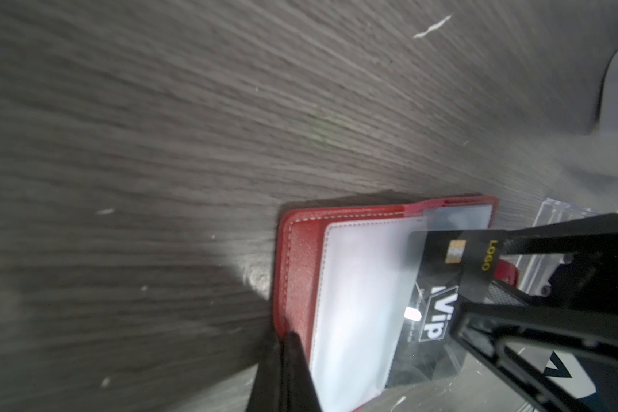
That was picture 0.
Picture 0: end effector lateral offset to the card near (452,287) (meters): right by 0.089
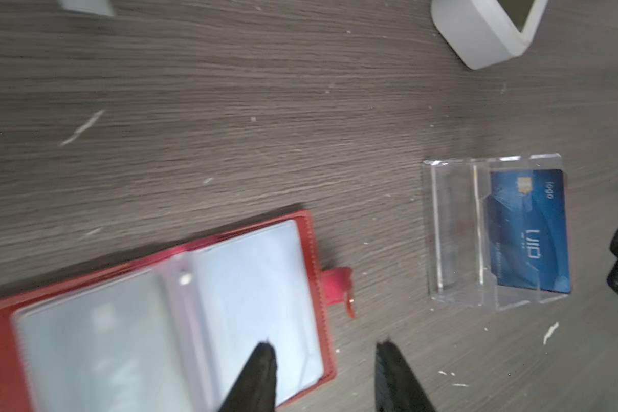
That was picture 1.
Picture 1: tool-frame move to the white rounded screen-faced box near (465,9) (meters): right by 0.112 / up by 0.076 / forward by 0.217
